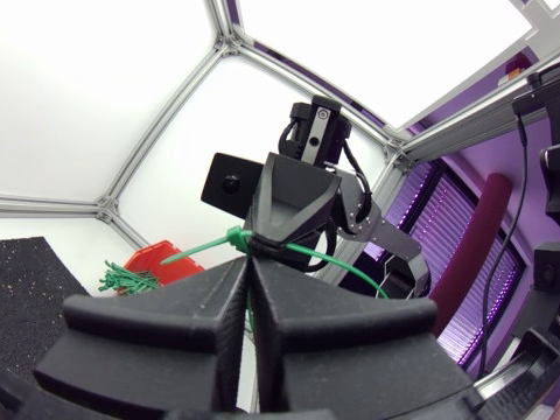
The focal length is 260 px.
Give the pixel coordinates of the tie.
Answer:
[201,247]

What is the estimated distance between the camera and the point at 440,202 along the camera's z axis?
2.521 m

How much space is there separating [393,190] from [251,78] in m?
0.600

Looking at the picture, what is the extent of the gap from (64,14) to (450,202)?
3.244m

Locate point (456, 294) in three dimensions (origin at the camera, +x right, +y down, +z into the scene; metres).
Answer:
(1.567, 0.760, 1.864)

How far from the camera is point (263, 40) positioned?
71.7cm

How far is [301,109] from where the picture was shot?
9.41 inches

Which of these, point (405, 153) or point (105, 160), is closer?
point (105, 160)

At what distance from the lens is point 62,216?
55.1 centimetres

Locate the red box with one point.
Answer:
[162,257]

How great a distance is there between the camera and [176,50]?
0.633 meters

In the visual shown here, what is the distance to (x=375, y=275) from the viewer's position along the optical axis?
181.0cm

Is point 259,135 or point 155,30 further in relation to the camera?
point 259,135

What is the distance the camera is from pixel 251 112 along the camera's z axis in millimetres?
816

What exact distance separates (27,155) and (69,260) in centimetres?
26.1

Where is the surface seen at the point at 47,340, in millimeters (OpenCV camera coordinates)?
(-330, 205, 239)

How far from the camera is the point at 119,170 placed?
76.3 centimetres

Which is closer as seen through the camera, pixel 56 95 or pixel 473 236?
pixel 56 95

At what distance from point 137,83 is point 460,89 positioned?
2.624ft
